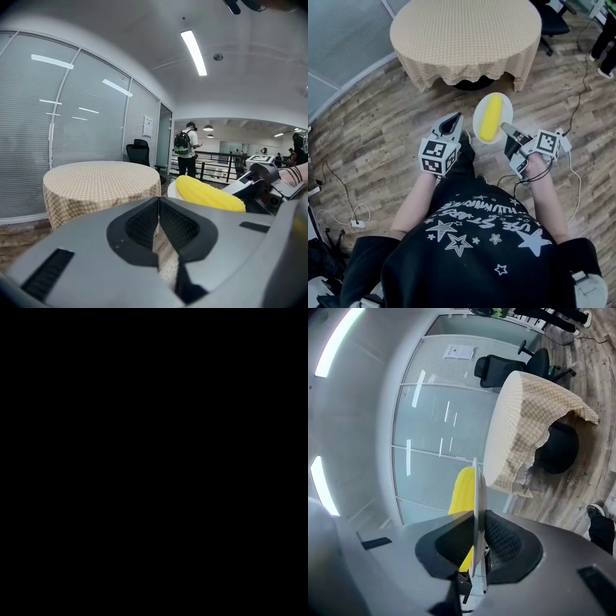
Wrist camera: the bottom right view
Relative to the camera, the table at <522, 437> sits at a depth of 0.35 metres.
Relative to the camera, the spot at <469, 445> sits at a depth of 1.45 metres.
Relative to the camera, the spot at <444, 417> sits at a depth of 1.40 metres.
